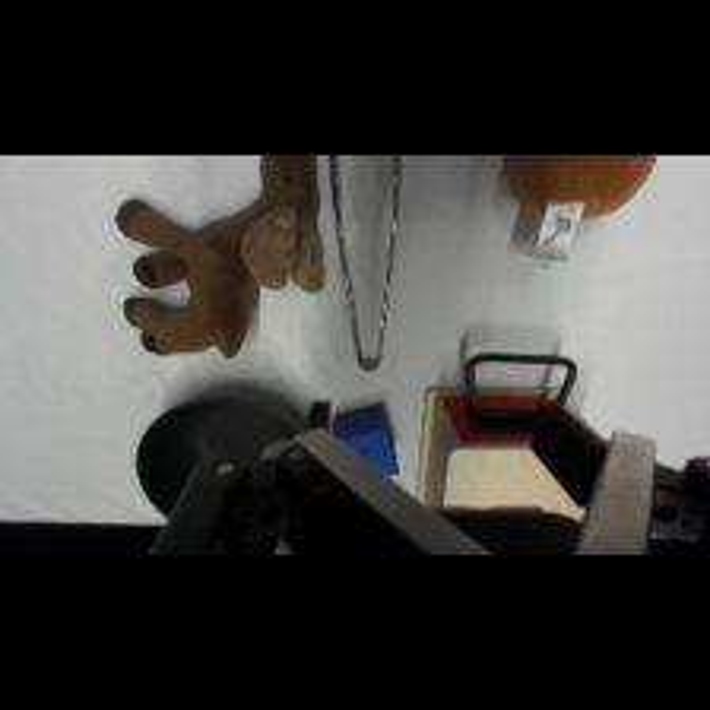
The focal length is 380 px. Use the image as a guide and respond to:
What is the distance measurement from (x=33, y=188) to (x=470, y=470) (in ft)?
1.459

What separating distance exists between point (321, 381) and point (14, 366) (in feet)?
1.037

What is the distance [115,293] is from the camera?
0.366 meters

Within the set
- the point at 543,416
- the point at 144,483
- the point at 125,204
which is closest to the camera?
the point at 543,416

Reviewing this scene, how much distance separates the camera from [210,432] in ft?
1.398

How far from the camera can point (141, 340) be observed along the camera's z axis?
1.192 feet

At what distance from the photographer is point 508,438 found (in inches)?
13.36

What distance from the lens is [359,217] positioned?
342 mm

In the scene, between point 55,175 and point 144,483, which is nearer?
point 55,175

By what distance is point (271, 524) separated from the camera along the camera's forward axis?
0.102 metres

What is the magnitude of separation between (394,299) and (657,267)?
0.817 feet

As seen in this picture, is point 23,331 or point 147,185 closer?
point 147,185

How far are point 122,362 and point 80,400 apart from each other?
2.77 inches

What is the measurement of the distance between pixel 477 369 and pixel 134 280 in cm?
34.9

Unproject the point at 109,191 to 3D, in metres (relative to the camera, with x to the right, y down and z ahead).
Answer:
(-0.214, -0.146, 0.331)

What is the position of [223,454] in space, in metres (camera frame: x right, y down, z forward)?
(-0.151, 0.109, 0.437)

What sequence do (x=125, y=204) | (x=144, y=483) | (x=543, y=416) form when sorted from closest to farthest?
1. (x=543, y=416)
2. (x=125, y=204)
3. (x=144, y=483)

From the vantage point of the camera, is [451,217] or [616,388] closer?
[451,217]

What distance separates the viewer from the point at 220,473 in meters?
0.098

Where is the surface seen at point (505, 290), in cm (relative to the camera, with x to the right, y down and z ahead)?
(14.4, -6.7, 36.9)

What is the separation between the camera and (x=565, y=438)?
0.123 m

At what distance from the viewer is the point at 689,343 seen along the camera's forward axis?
1.286 feet

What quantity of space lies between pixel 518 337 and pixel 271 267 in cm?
25.5
